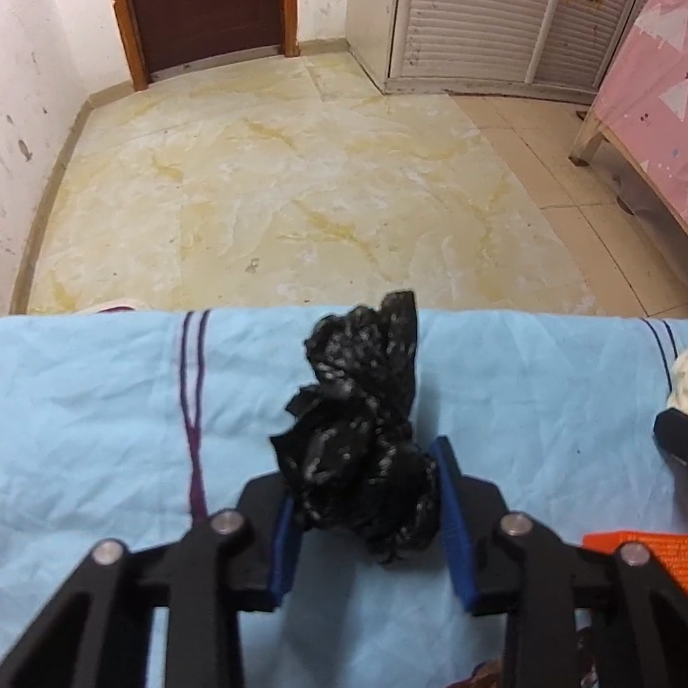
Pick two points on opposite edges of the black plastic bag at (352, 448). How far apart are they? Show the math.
Real span ~ 6.2 cm
Edges: (336, 316), (364, 540)
Span in the image = sqrt((364 - 336)**2 + (540 - 316)**2) = 226 px
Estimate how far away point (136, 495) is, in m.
0.113
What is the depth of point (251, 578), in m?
0.067
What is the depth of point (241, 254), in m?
1.104
